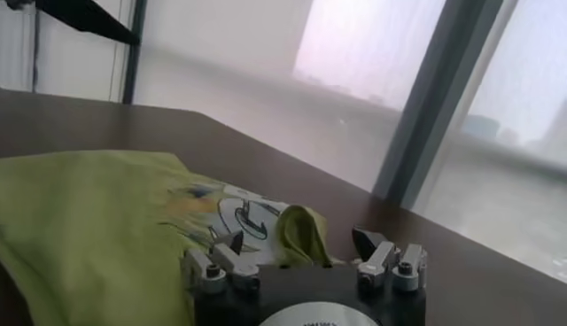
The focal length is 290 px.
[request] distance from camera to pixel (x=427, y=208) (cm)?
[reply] About 67.6 cm from the camera.
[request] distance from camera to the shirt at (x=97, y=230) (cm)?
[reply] About 20.4 cm from the camera.
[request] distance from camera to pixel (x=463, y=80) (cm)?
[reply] About 63.4 cm from the camera.
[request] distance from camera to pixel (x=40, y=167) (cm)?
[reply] About 24.4 cm from the camera.
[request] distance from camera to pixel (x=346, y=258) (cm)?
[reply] About 30.9 cm from the camera.
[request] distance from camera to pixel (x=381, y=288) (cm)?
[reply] About 14.7 cm from the camera.
